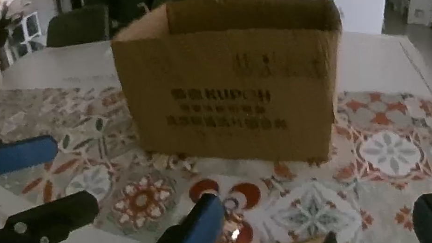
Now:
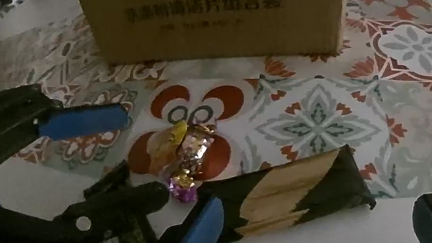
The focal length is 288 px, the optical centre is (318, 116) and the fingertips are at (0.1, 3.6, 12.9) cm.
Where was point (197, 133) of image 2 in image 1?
[231, 220]
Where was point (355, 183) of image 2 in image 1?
out of view
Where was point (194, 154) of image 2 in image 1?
[231, 235]
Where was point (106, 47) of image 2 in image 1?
[148, 140]
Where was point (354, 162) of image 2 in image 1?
[336, 242]
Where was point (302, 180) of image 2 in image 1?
out of view
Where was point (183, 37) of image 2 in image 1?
[212, 141]
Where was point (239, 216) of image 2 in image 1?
out of view
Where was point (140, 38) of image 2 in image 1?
[177, 137]
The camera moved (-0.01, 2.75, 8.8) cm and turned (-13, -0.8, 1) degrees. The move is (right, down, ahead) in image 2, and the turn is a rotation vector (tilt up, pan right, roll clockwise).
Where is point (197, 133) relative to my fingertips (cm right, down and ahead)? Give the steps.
In image 1: (231, 220)
Lens distortion: large, but it has little effect on this depth
Without the rotation = (231, 220) rotated by (13, 0.8, -1) degrees = (241, 152)
Parallax in x = 241 - 197 = 44 px
Pixels from centre = 241 - 318 = -77 px
Depth = (focal length × move right - pixels from centre × move ahead) / parallax = (288 × (-0.01) - (-77) × 8.8) / 44 = (-2.88 - (-677.6)) / 44 = 674.72 / 44 = 15.3 cm
Right of the camera ≈ -6.9 cm
Down from the camera ≈ 1.0 cm
From the fingertips = (right, down, depth) - fingertips = (-6.9, 1.0, 15.3) - (0.1, 3.6, 12.9) = (-7.0, -2.6, 2.4) cm
Between the fingers? no
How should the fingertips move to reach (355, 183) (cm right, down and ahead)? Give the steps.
In image 1: out of view, so can't triangulate
Depth ≈ 14.4 cm
Right of the camera = (x - centre x) × depth / focal length = (355 - 318) × 14.4 / 288 = 1.9 cm
Down from the camera = (y - centre y) × depth / focal length = (183 - 116) × 14.4 / 288 = 3.4 cm
From the fingertips = (right, down, depth) - fingertips = (1.9, 3.4, 14.4) - (0.1, 3.6, 12.9) = (1.8, -0.2, 1.5) cm
Between the fingers? maybe
